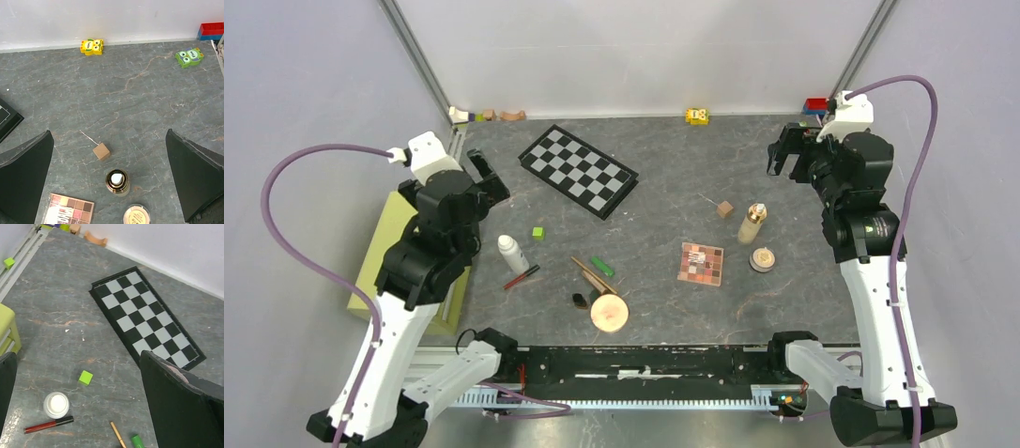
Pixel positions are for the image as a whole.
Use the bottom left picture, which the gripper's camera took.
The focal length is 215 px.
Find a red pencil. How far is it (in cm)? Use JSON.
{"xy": [48, 425], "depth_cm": 44.0}
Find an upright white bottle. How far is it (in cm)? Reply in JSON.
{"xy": [56, 404], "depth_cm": 32.3}
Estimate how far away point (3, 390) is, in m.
0.122
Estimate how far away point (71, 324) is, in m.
0.553
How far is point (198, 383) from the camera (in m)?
0.088
